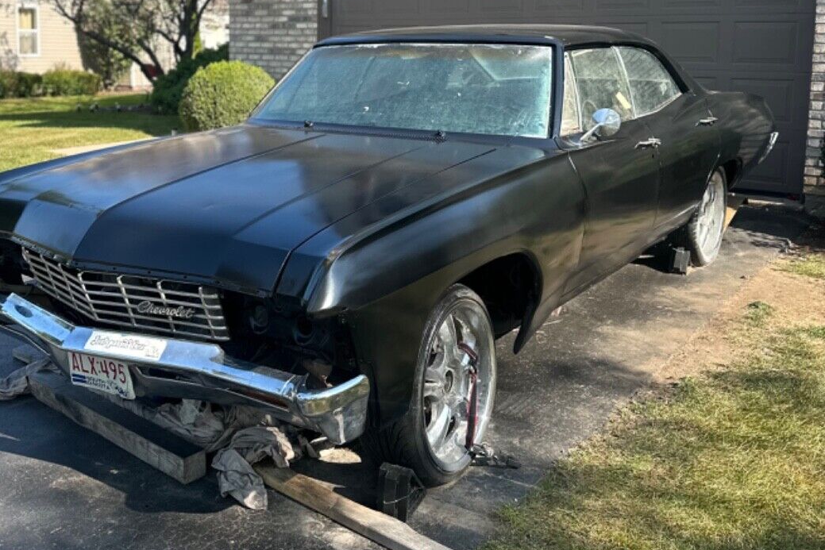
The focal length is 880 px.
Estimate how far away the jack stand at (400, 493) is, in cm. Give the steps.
Opposite edges: (401, 466), (401, 521)
Physical size ≈ 17.4 cm
Size in pixels = 521 - 466 = 55 px
Distance = focal length × physical size / size in pixels = 880 × 17.4 / 55 = 278.4 cm
